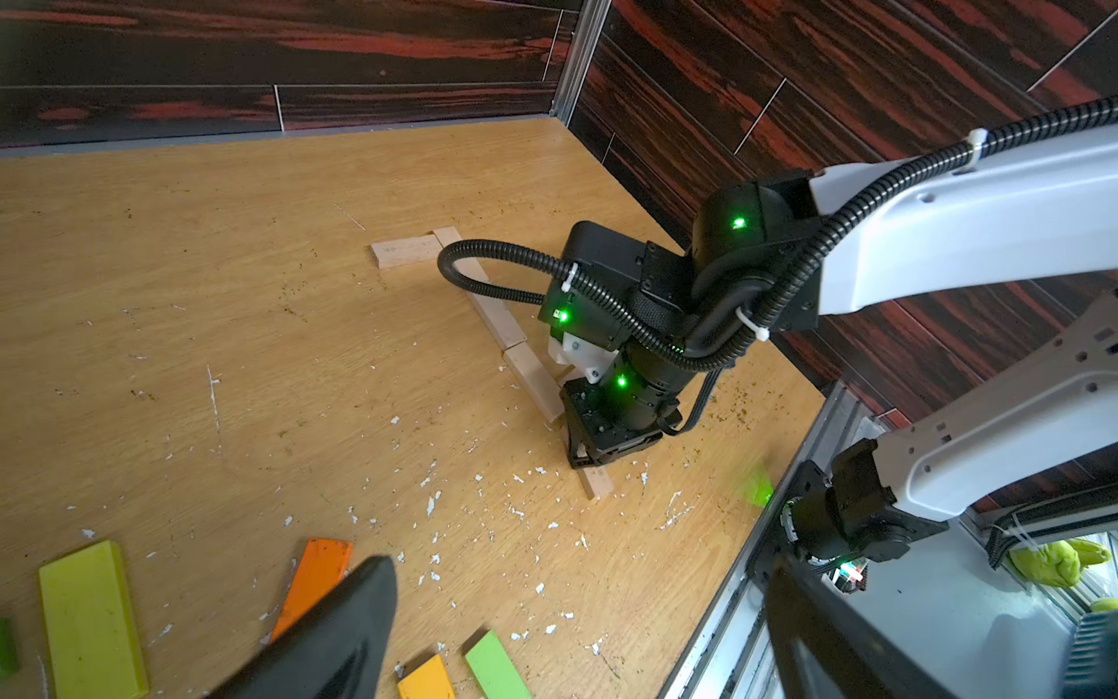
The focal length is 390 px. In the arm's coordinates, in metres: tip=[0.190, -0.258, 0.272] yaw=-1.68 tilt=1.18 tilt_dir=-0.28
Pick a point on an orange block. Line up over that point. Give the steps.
Orange block: pixel (328, 554)
Spot straight below the gripper: (438, 651)
Offset right in the picture ~ -0.089 m
Offset up in the picture ~ 0.051 m
Picture right, in the arm's axes = (cos(yaw), sin(yaw)) = (cos(-1.68), sin(-1.68)) = (-0.109, -0.994)
Picture up, in the arm's axes = (-sin(yaw), cos(yaw)) = (0.994, -0.109)
Move = offset right * picture right + offset up * picture up = -0.089 * (-0.109, -0.994) + 0.051 * (0.994, -0.109) = (0.060, 0.083) m
New position = tip + move = (0.190, -0.258) + (0.060, 0.083) = (0.250, -0.175) m
Length of the move = sqrt(0.060**2 + 0.083**2) = 0.102 m
Lined up already (within 0.02 m)? 0.102 >= 0.02, so no
